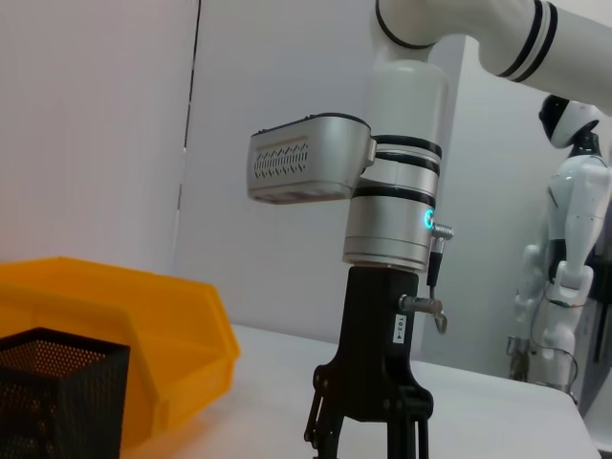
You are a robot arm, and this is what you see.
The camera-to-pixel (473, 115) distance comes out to 239.9 centimeters.
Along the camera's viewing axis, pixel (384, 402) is 36.7 centimeters out.
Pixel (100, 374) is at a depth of 34.6 centimeters.
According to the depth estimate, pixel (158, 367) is 55.4 centimeters from the camera.
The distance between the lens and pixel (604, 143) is 215.3 centimeters.
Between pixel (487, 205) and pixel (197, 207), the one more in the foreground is pixel (197, 207).
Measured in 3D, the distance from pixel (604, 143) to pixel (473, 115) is 49.8 centimeters.
